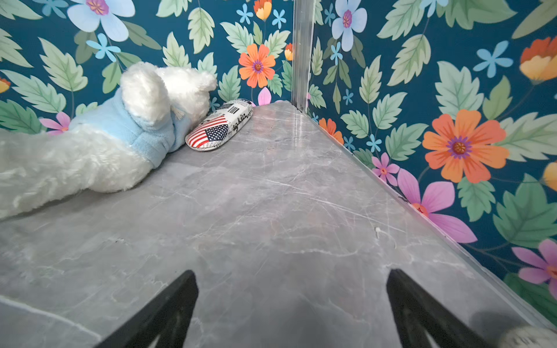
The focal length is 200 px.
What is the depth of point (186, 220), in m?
0.233
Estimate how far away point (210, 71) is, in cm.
40.3
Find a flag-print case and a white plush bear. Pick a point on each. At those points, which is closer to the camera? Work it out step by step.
Flag-print case: at (220, 126), depth ≈ 33.9 cm
White plush bear: at (90, 150), depth ≈ 21.1 cm
Compare the depths: 21.1 < 33.9
Closer: white plush bear
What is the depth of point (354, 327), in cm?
16.5
